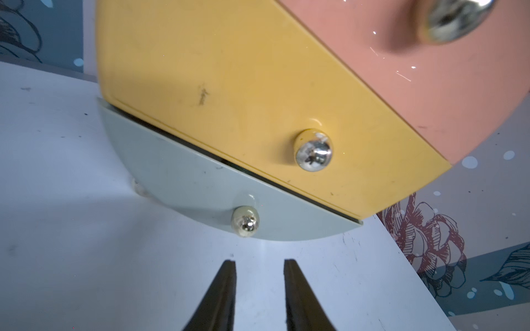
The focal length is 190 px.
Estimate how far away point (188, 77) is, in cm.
7.2
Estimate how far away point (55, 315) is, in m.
0.108
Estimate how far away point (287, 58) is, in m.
0.067
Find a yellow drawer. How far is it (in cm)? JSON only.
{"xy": [219, 70], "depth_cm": 7.0}
